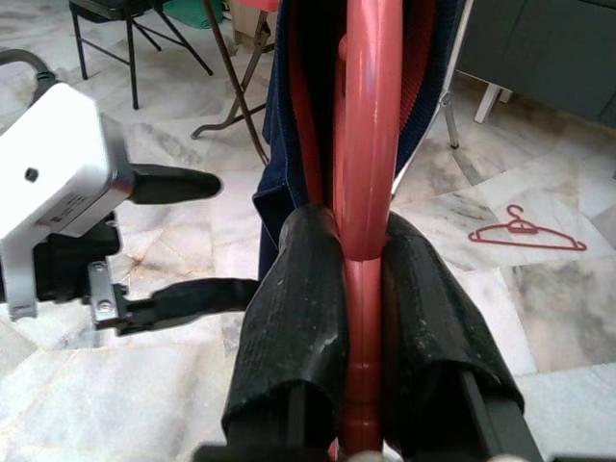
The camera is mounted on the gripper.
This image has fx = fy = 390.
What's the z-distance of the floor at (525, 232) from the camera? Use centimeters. 125.4 centimeters.
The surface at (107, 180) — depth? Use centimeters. 13.6 centimeters.
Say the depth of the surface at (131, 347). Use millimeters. 959 millimeters.
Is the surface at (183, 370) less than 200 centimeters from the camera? Yes.
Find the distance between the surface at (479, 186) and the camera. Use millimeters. 1400 millimeters.
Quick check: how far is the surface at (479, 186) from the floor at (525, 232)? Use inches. 9.2 inches.
